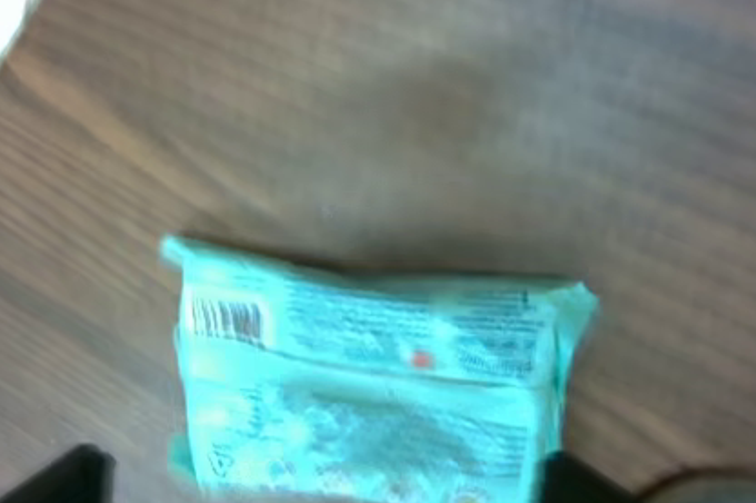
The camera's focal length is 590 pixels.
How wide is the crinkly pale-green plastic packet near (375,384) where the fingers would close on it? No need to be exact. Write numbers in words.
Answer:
seven centimetres
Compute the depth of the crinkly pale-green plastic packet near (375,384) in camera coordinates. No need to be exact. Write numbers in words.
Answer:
seventeen centimetres
